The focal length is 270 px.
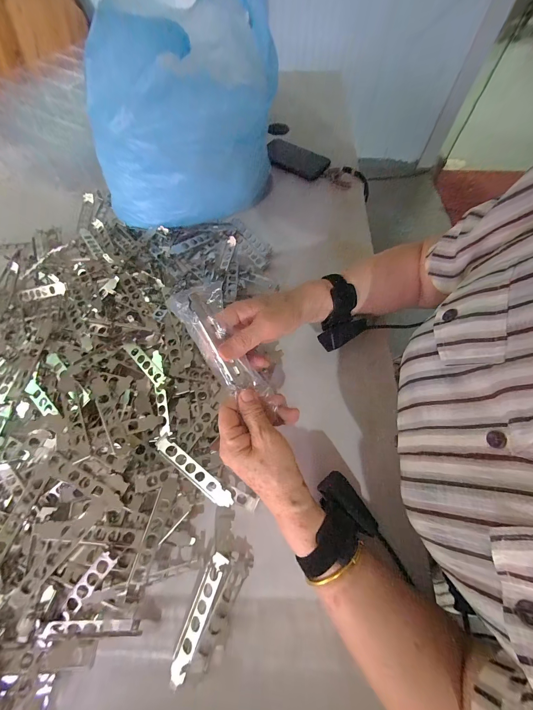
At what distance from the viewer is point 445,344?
247 millimetres

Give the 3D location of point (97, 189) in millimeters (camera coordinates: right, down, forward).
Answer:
(-362, -355, 582)

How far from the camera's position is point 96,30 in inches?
13.38

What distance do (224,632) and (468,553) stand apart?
0.26 metres

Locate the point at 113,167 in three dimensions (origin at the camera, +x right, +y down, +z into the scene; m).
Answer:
(-0.243, -0.298, 0.430)

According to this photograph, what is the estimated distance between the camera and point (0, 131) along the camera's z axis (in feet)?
1.85

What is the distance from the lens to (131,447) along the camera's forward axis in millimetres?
333

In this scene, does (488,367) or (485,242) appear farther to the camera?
(485,242)

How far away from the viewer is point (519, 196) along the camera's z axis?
23.1 centimetres

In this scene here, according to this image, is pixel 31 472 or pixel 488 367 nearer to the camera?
pixel 488 367

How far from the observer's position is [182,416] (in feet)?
1.20

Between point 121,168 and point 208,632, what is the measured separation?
62.2 cm

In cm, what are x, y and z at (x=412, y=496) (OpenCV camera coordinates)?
(13.2, 12.8, 24.6)

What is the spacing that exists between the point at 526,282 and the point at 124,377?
0.45 metres

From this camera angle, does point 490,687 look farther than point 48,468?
No

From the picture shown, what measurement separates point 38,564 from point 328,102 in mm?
1066

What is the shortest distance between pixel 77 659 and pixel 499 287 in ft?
1.75

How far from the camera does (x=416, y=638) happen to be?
0.753ft

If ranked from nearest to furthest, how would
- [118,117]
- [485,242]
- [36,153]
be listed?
[485,242] < [118,117] < [36,153]

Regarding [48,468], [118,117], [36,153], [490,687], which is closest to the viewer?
[490,687]

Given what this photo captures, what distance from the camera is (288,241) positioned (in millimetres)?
554

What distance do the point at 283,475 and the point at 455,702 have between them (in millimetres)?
206

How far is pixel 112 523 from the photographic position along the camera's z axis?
30.5cm
